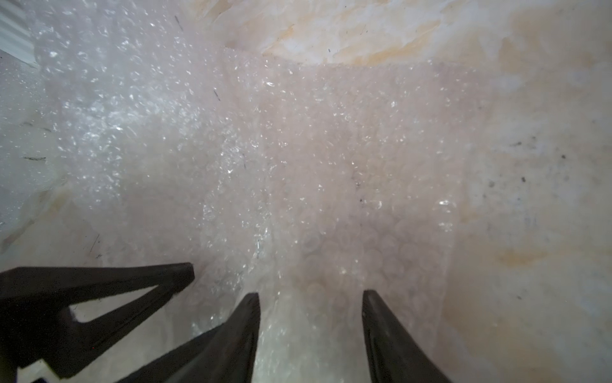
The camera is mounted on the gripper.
Q: Depth to point [298, 294], please.
A: 0.130 metres.
Q: Depth to point [362, 70], please.
A: 0.155 metres.
Q: Depth to point [382, 250], please.
A: 0.118 metres.
Q: Depth to point [270, 107], please.
A: 0.179 metres.
Q: Depth to point [422, 292], please.
A: 0.107 metres.
Q: Depth to point [203, 273], please.
A: 0.161 metres.
Q: Give the depth of point [275, 201] relative to the camera.
A: 0.153 metres.
Q: What's the length of the vector from point [203, 273] to point [422, 292]?
A: 0.146 metres.
